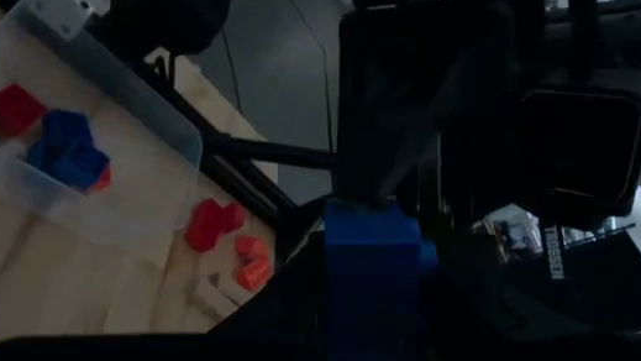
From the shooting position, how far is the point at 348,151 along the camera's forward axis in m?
0.11

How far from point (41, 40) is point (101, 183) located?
0.542 feet

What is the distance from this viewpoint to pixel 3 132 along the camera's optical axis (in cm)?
34.7

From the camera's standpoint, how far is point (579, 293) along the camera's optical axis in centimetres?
148.4

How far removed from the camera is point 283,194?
25.96 inches

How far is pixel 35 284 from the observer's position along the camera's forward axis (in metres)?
0.33

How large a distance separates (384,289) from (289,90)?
8.238 ft

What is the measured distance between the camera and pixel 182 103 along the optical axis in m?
0.56

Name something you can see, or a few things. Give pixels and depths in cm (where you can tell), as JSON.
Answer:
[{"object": "small blue studded brick", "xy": [373, 255], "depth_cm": 8.4}, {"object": "clear plastic bin", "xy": [79, 162]}]

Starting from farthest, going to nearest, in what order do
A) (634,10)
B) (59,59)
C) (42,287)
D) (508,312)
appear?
(59,59)
(42,287)
(634,10)
(508,312)

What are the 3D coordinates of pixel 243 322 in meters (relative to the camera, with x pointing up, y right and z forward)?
(-0.021, -0.012, 0.061)

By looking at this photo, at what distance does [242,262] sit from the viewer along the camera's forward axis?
545 millimetres

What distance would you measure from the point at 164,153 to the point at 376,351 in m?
0.48

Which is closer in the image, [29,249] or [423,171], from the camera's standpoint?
[423,171]

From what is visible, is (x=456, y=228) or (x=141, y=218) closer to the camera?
(x=456, y=228)

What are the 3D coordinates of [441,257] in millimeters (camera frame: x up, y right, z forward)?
(-17, 27, 86)

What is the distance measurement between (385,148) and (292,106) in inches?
94.50

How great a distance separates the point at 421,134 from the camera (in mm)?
113
